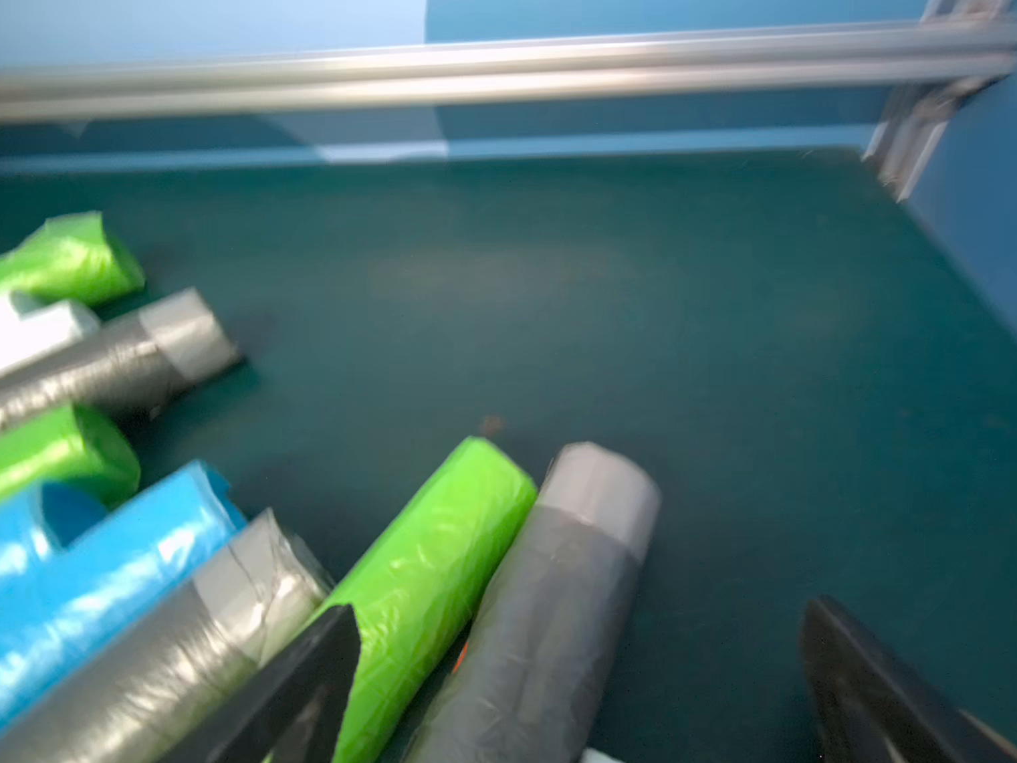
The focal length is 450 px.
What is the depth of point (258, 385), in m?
0.273
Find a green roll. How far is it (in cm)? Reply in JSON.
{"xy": [67, 447], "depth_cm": 20.2}
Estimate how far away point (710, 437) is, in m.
0.238
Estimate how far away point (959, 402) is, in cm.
24.7
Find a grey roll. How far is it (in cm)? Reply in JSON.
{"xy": [500, 739], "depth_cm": 12.6}
